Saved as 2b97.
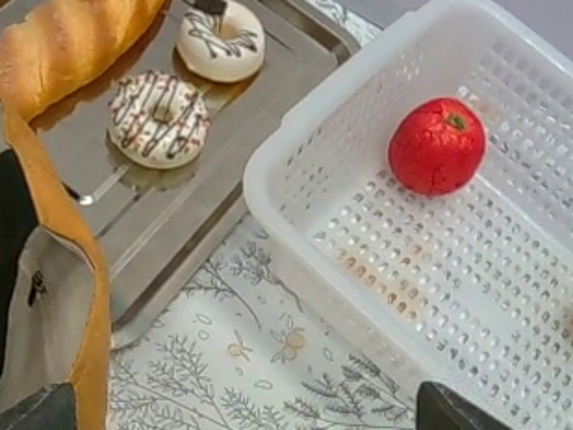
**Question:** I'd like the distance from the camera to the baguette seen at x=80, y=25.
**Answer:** approx. 51.8 cm

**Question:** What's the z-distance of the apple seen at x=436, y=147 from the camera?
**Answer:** approx. 51.8 cm

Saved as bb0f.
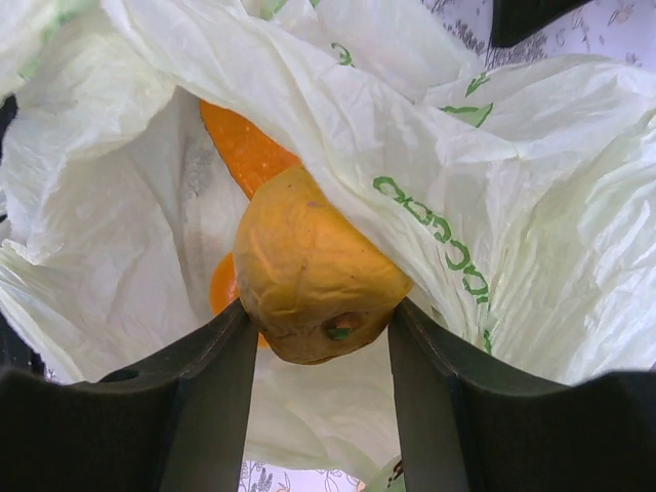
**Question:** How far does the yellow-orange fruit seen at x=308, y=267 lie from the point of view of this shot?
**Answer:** approx. 10.1 cm

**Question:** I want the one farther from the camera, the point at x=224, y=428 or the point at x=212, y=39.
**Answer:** the point at x=212, y=39

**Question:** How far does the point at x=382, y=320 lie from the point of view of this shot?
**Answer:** approx. 12.0 cm

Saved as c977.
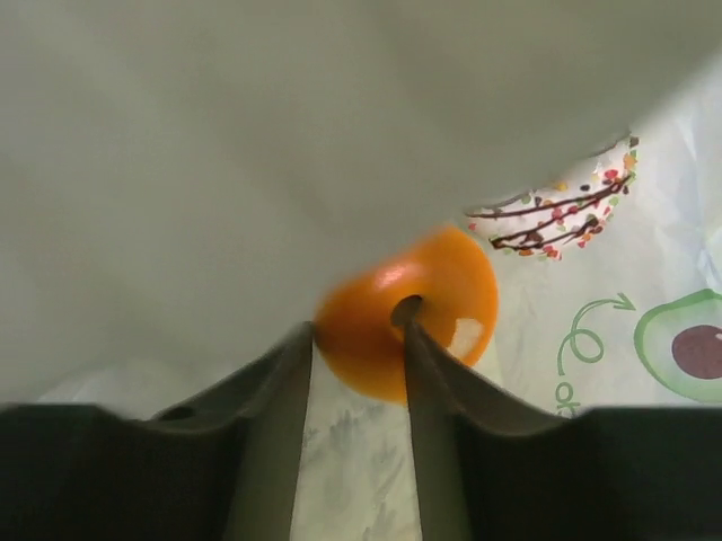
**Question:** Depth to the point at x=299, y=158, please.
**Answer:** approx. 16.1 cm

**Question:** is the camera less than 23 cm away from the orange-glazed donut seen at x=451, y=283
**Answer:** yes

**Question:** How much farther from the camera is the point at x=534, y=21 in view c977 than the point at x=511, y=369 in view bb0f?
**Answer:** 9.8 cm

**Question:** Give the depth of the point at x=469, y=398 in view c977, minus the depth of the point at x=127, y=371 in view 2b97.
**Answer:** -35.7 cm

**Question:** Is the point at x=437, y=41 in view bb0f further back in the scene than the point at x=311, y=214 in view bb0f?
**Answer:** yes

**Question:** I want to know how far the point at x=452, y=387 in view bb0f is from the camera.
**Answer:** approx. 6.8 cm

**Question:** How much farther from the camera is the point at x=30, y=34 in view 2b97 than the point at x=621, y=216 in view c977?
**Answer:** 30.0 cm

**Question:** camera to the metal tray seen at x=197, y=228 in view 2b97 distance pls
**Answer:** approx. 50.4 cm

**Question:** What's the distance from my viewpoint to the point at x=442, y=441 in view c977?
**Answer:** approx. 7.7 cm

